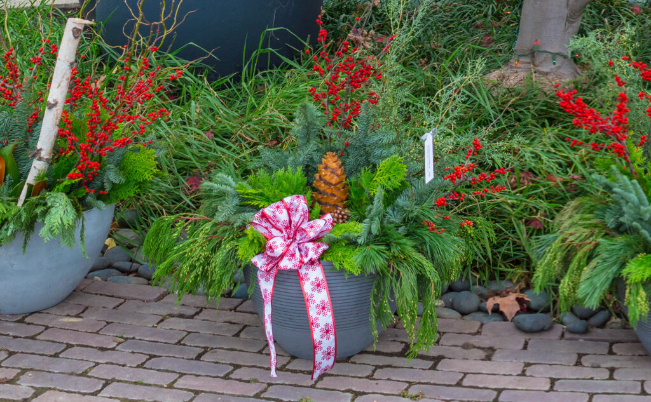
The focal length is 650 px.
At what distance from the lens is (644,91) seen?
3.31m

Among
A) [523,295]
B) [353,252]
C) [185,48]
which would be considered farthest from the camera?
[185,48]

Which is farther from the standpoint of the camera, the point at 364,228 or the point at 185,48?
the point at 185,48

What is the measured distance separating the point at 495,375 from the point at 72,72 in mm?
2258

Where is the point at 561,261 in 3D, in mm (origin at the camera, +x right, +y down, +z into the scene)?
(949, 243, 2629)

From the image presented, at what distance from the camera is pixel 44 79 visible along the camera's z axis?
4449mm

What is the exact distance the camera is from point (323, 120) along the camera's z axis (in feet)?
9.78

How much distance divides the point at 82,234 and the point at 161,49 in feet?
7.25

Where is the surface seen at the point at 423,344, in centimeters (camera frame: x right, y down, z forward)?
(39, 58, 261)

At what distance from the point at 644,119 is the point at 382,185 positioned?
1.59m

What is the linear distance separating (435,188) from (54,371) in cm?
178

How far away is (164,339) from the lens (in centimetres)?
303

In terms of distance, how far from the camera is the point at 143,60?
296 centimetres

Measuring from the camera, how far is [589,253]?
2.57 m

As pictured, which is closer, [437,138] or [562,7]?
[437,138]

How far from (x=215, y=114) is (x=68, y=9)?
278 centimetres

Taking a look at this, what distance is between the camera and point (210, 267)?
8.57 ft

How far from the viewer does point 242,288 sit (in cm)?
346

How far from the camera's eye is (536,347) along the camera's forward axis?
290 centimetres

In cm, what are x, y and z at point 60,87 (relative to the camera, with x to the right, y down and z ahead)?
(-117, -50, 288)

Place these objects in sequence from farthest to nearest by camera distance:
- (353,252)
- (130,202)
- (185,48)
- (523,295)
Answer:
(185,48)
(130,202)
(523,295)
(353,252)

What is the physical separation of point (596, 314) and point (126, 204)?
2.60 m

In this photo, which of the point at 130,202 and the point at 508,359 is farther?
the point at 130,202
